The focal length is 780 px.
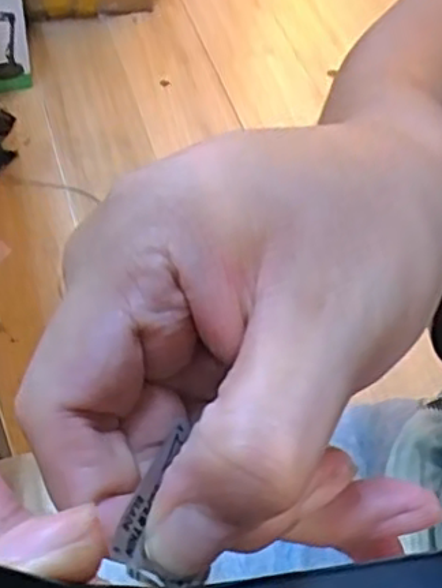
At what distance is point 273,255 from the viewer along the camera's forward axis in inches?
6.60

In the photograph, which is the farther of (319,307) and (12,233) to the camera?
(12,233)

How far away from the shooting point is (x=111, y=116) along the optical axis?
1.67m

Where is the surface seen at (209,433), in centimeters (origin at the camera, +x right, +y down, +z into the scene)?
(-0.2, 2.6, 14.7)

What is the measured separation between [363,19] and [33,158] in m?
1.08

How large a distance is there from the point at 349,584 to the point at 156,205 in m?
0.09

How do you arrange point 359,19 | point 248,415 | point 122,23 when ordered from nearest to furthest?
point 248,415 → point 122,23 → point 359,19

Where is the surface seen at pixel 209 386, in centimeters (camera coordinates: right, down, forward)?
(-0.3, 2.2, 18.7)

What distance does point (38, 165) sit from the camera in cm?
154.8

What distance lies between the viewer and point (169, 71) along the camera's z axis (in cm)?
171.9

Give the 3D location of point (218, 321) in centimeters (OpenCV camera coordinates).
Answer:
(-0.1, 0.6, 16.6)

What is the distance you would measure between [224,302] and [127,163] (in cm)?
156.3

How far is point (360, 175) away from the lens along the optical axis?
0.18 meters

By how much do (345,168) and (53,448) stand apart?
8.9cm

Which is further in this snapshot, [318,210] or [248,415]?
[318,210]

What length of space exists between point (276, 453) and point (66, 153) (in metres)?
1.47

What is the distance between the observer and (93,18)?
1.90 metres

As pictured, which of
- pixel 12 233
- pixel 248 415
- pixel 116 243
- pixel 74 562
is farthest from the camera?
pixel 12 233

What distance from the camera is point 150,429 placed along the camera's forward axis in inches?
6.77

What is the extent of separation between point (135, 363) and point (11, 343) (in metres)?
1.17

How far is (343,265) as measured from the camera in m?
0.17

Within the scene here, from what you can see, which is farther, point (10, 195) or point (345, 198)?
point (10, 195)

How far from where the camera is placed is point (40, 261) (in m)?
1.43
